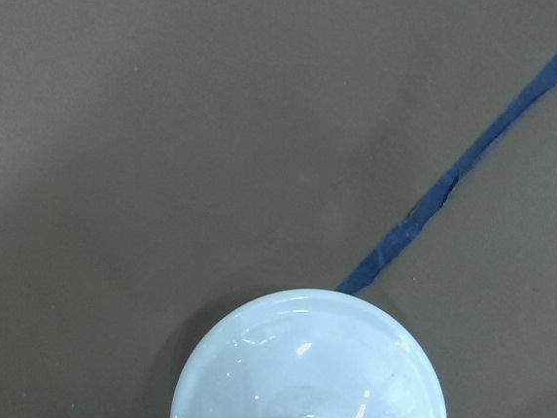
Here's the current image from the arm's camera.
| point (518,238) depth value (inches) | 7.2 |
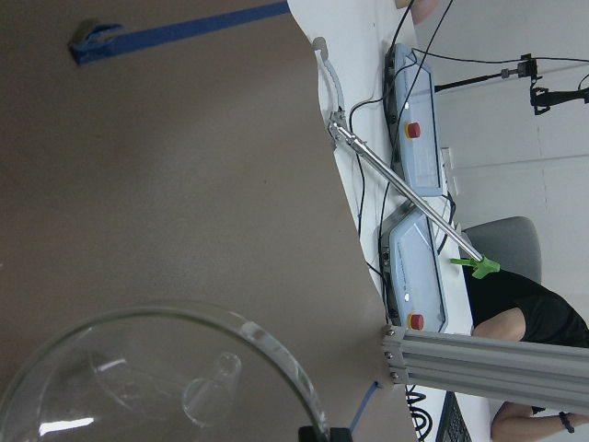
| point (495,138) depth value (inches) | 80.0 |
